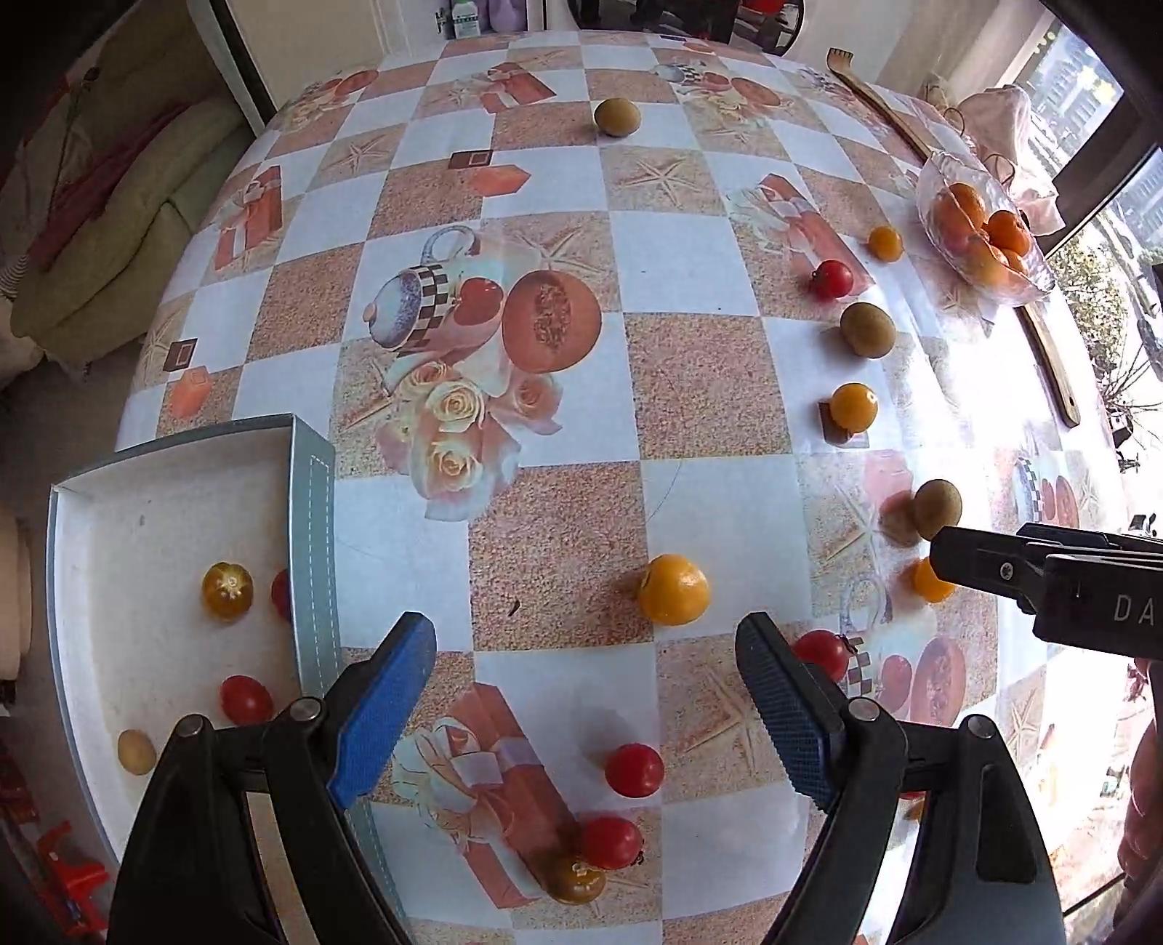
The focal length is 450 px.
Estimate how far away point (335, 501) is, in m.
0.161
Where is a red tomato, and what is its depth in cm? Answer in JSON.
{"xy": [636, 769], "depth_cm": 12.9}
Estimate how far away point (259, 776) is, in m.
0.054
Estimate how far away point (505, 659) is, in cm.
15.0
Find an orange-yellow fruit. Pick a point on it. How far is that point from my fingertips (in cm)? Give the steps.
Where the fingertips would meet: pixel (584, 613), depth ≈ 13.1 cm
Orange-yellow fruit: pixel (672, 592), depth ≈ 13.8 cm
Ahead = object depth - fingertip depth = 13.8 - 13.1 = 0.7 cm
Right of the fingertips ≈ 2.8 cm
Down from the fingertips ≈ -0.4 cm
Total distance = √(ahead² + right² + down²) = √(0.7² + 2.8² + (-0.4)²) = 2.9 cm
